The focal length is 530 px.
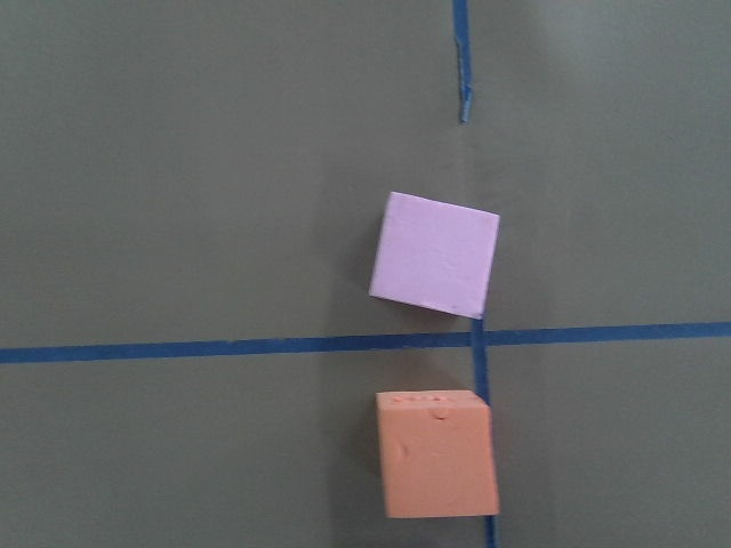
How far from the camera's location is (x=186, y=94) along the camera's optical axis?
34.3 cm

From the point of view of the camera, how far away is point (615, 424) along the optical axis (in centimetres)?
34.4

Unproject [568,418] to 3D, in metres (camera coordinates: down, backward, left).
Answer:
(0.092, -0.343, -0.131)

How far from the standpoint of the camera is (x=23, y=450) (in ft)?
1.10

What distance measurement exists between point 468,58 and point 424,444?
0.802 feet

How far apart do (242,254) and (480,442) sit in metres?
0.18

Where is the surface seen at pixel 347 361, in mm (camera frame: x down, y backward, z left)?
(55, -341, 11)

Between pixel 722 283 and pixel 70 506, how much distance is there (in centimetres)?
44.7

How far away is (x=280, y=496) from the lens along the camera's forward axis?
0.34 metres

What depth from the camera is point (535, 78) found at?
0.35m

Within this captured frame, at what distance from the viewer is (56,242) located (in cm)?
34.0

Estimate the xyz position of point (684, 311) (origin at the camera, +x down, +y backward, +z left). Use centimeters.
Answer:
(2.3, -34.7, -20.9)

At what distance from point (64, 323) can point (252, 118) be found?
0.18m

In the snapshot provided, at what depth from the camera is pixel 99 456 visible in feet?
1.11

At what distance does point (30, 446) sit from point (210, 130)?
9.18 inches

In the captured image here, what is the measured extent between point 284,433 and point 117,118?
0.755 ft

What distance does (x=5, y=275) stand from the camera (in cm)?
33.9

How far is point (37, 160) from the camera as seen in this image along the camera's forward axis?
0.34 meters
